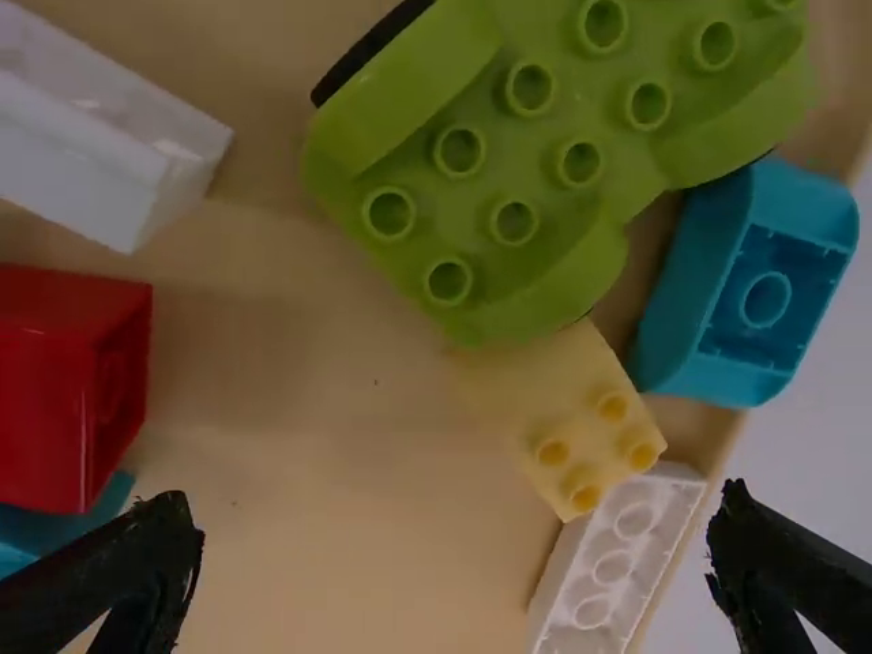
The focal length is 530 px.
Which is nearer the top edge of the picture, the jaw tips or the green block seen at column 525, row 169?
the green block seen at column 525, row 169
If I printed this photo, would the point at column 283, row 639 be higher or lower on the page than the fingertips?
lower
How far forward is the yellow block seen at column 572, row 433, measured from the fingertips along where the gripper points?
2.7 cm
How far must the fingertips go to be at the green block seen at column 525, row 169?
6.5 cm
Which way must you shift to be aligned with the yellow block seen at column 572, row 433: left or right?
right
